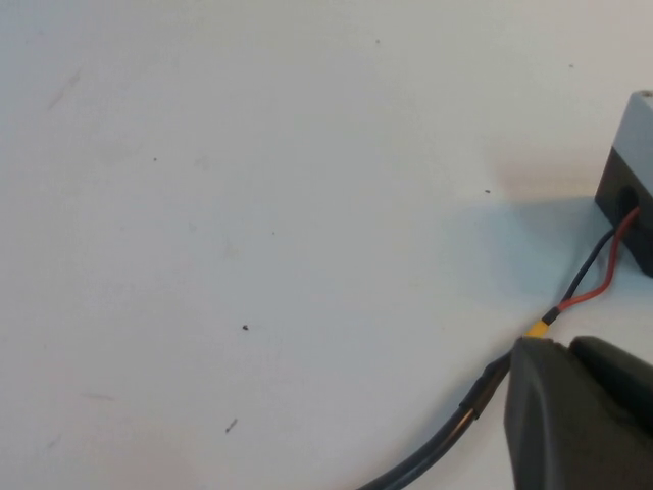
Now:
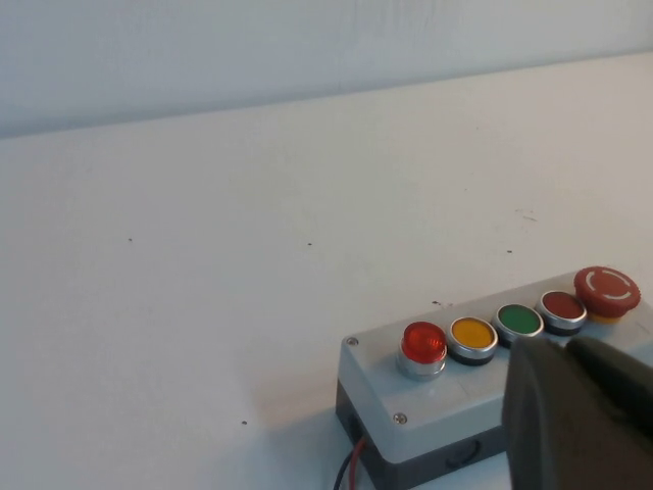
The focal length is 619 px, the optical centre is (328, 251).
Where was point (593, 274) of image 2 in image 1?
out of view
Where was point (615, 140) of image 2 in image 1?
out of view
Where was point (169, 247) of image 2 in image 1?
[389, 32]
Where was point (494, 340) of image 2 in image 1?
out of view
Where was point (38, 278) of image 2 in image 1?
[261, 44]
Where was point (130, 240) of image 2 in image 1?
[350, 24]
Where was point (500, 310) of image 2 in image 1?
out of view
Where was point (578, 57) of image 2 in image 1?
out of view
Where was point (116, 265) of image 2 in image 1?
[335, 42]
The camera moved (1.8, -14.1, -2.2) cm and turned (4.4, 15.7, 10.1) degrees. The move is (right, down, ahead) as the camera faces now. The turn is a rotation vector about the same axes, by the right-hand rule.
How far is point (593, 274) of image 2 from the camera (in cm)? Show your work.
Match in image 1: out of view, so can't triangulate
Depth ≈ 39.0 cm
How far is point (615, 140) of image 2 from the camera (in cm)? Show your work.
Match in image 1: out of view, so can't triangulate
Depth ≈ 68.3 cm
